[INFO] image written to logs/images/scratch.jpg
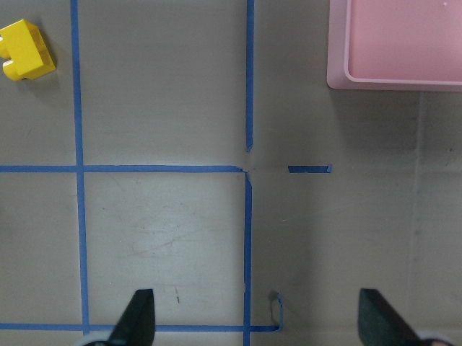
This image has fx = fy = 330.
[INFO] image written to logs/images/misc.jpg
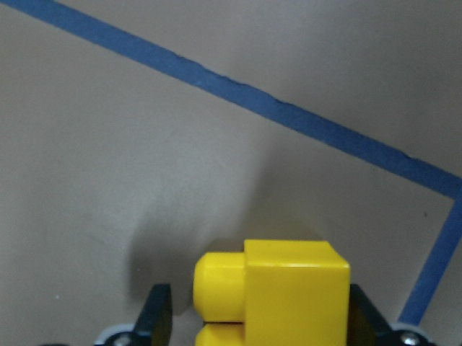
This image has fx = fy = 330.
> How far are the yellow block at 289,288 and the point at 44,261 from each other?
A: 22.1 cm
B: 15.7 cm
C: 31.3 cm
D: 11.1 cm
D
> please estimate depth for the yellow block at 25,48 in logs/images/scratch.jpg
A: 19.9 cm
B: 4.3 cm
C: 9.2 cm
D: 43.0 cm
D
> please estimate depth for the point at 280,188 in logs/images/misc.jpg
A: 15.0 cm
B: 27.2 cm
A
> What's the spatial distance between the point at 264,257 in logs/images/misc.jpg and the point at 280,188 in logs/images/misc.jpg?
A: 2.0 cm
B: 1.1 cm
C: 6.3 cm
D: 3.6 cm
D
